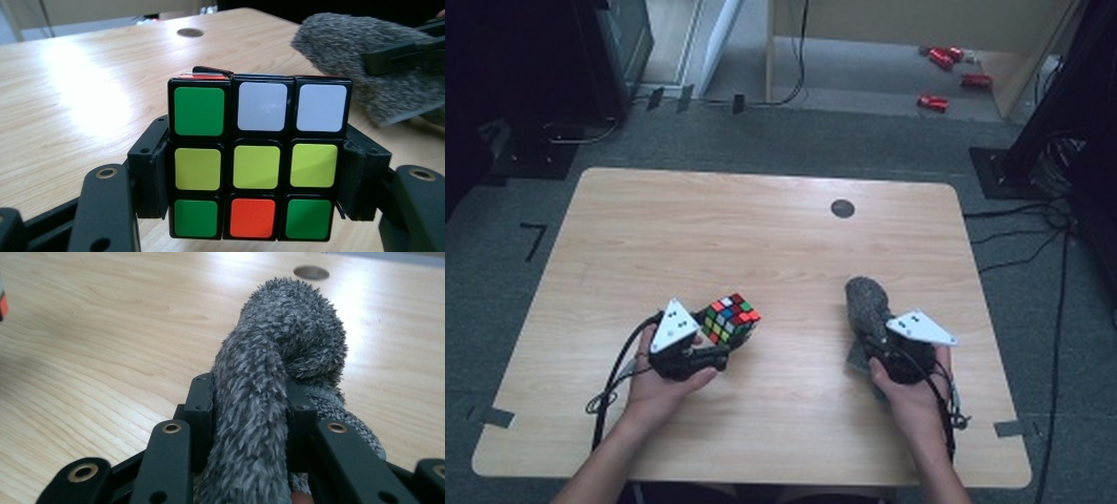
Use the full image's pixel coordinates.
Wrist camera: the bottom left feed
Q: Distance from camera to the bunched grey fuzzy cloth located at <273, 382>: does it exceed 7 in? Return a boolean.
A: False
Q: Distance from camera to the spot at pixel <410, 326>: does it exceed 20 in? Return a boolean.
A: False
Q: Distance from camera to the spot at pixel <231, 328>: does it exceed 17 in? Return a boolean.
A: False
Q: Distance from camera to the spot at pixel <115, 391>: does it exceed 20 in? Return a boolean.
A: False
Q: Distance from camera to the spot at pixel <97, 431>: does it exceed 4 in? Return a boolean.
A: True
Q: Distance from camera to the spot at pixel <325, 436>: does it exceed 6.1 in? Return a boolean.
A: False
